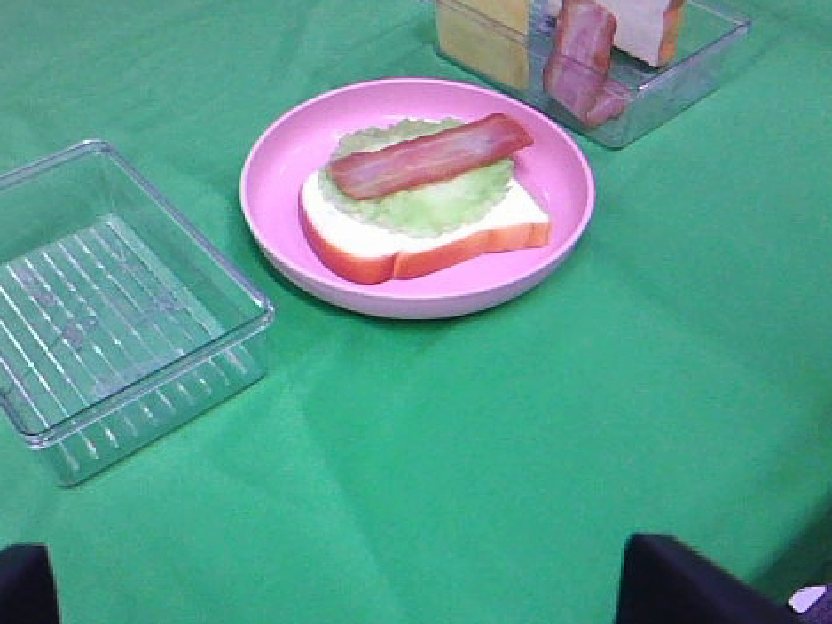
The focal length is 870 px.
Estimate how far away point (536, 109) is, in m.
0.626
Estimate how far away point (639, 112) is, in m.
0.576
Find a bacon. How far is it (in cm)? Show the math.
Position in the image: (437, 156)
Endpoints: (334, 184), (527, 131)
Apparent size = √((527 − 334)² + (184 − 131)²) = 200 px
Actual size ≈ 12.9 cm
Distance = focal length × actual size / apparent size = 870 × 12.9 / 200 = 56.1 cm
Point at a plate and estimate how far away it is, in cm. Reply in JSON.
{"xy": [298, 142], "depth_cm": 57.5}
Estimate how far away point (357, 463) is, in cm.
42.9
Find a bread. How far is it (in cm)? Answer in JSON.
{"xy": [653, 23], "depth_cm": 63.0}
